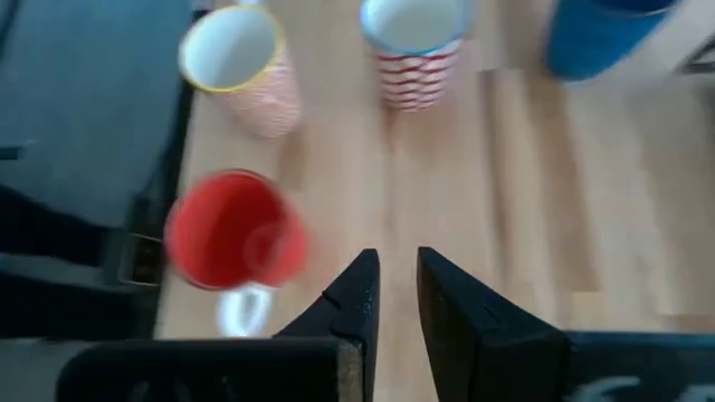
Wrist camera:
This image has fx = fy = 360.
Operator: Estimate how far point (x=304, y=327) lies from point (x=628, y=135) in the physical scene. Use mm. A rough figure will do.
Robot: 400
Operator: Hey, which is nearer the camera, point (x=339, y=152) or point (x=304, y=327)?
Robot: point (x=304, y=327)
Operator: does point (x=628, y=135) sit further than 560 mm away from the lens
Yes or no?
Robot: No
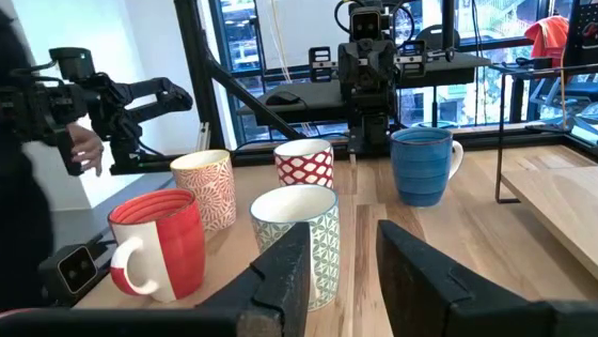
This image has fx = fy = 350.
Operator: Estimate how far point (x=504, y=21) lies from point (x=76, y=5) in the physical scene. Use mm. A rough figure will do.
Robot: 3767
Operator: Hey, which is nearer the camera, point (x=205, y=279) or point (x=504, y=21)?
Robot: point (x=205, y=279)
Operator: does point (x=76, y=5) sit further than 4000 mm away from the lens
Yes or no?
Robot: No
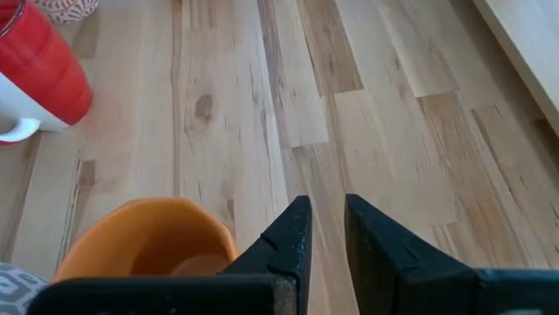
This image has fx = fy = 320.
Operator: Estimate how far point (x=303, y=78) lies from point (x=328, y=77) in the physical scene. Use mm. A rough figure will do.
Robot: 24
Operator: does point (x=328, y=77) sit further than 710 mm away from the lens
Yes or no?
Robot: No
